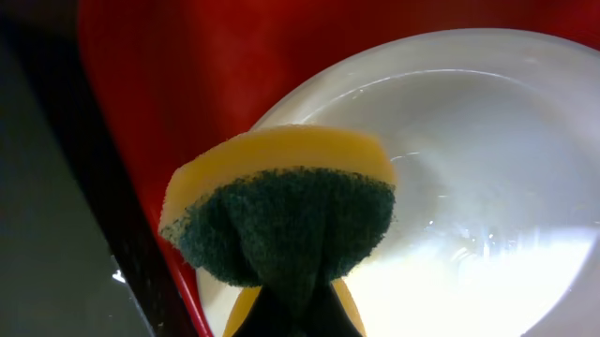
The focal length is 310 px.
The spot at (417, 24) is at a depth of 0.105 m.
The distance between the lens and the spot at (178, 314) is 0.126 m.
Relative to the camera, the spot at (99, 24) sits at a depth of 0.100 m.
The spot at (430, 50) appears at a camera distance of 0.107 m.
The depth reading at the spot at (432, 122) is 0.116 m.
